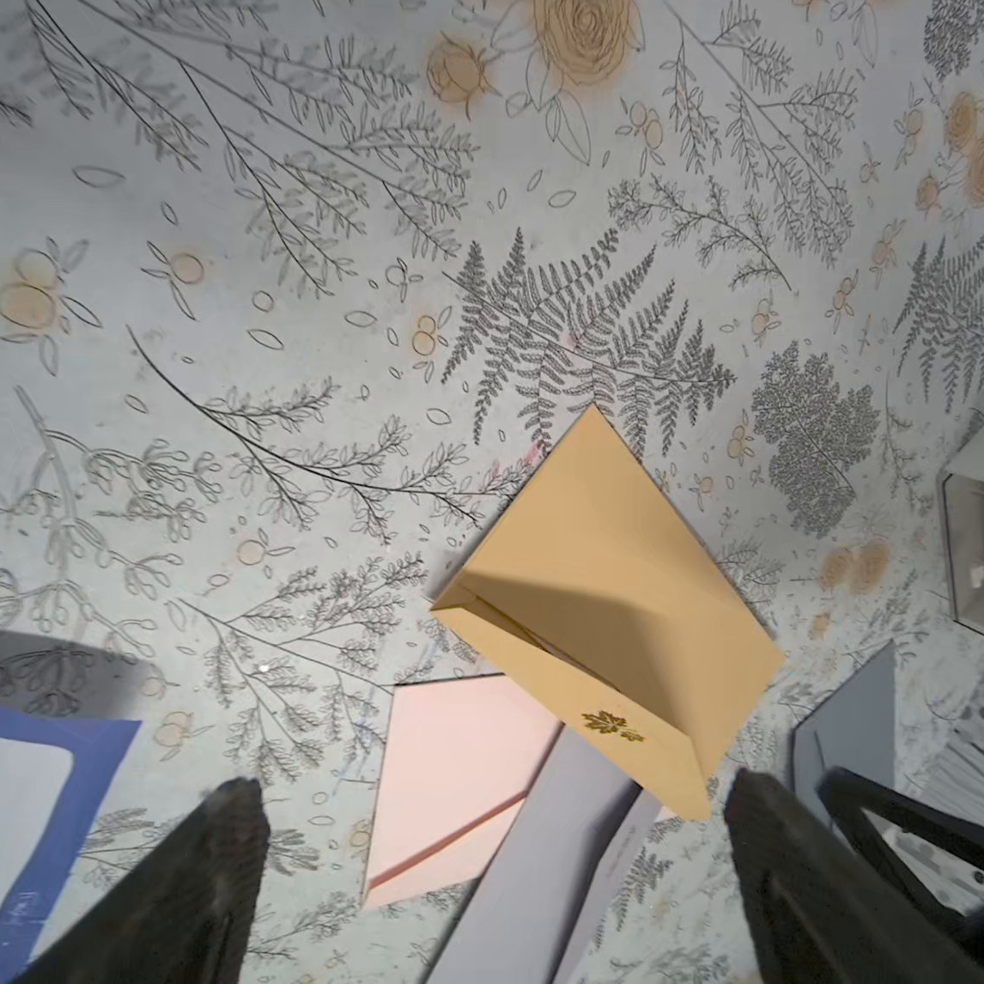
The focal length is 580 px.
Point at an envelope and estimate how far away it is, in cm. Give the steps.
Location: (593, 599)
Edges: (560, 719), (701, 547)
Apparent size = sqrt((701 - 560)^2 + (719 - 547)^2) = 222 px
Real size: about 11.1 cm
Depth = focal length * real size / apparent size = 580 * 11.1 / 222 = 29.0 cm
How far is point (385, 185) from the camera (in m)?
0.195
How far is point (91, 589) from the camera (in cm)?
18.7
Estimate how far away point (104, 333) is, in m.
0.171
